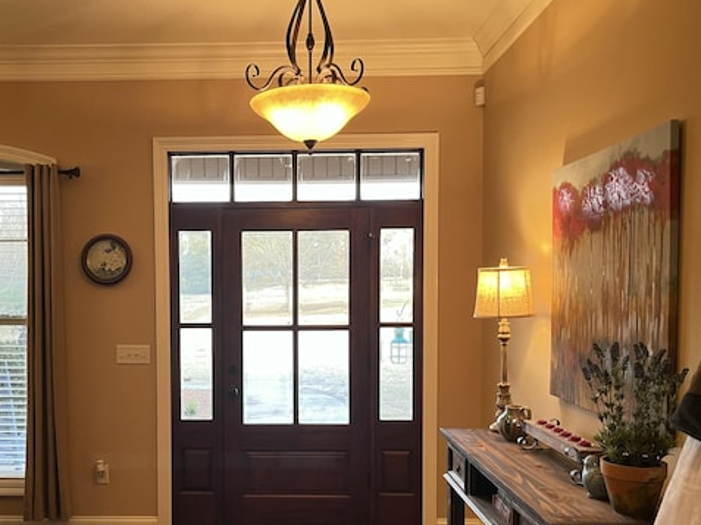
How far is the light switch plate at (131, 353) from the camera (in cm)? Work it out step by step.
Edges: (115, 354), (151, 354)
Actual size ≈ 22.0 cm
Size in pixels = 151 - 115 = 36 px
Focal length ≈ 660 px
Depth = focal length × actual size / size in pixels = 660 × 22.0 / 36 = 403.3 cm
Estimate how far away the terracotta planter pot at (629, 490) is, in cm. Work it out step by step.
Edges: (601, 471), (667, 471)
Actual size ≈ 18.3 cm
Size in pixels = 667 - 601 = 66 px
Depth = focal length × actual size / size in pixels = 660 × 18.3 / 66 = 183.0 cm
